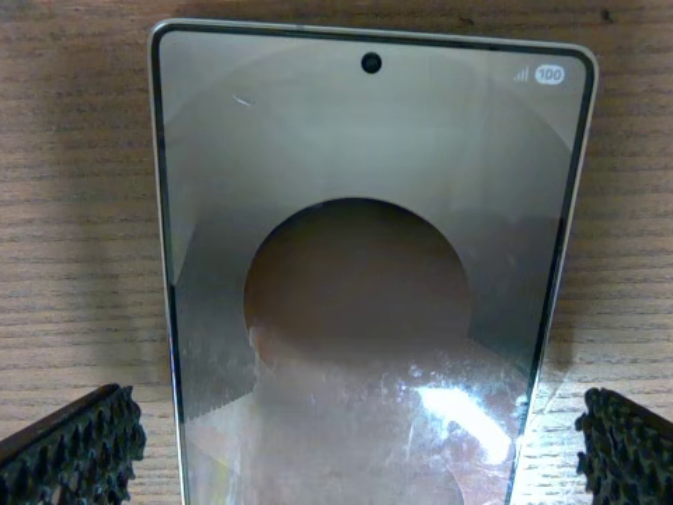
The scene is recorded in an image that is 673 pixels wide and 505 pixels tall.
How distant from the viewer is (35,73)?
9.0 centimetres

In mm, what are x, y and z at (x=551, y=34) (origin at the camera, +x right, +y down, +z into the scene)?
(40, -41, 82)

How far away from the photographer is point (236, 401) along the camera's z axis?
101mm

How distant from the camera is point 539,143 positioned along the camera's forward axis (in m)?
0.080

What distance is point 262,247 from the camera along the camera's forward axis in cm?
9.0

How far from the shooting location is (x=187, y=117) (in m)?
0.083

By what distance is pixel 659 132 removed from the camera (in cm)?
8.6

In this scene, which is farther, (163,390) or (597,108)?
(163,390)

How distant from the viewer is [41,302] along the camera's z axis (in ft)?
0.343

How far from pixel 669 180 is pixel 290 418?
0.095 m

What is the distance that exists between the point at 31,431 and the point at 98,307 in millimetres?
33

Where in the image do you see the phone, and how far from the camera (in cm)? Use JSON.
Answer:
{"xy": [368, 239], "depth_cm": 8.8}

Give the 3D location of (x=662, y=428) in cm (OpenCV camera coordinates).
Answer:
(5.4, 2.9, 7.1)

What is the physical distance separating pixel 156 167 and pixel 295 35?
0.114 feet

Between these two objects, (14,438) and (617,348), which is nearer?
(14,438)

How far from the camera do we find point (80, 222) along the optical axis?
0.323 feet

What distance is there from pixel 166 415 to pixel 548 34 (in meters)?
0.117
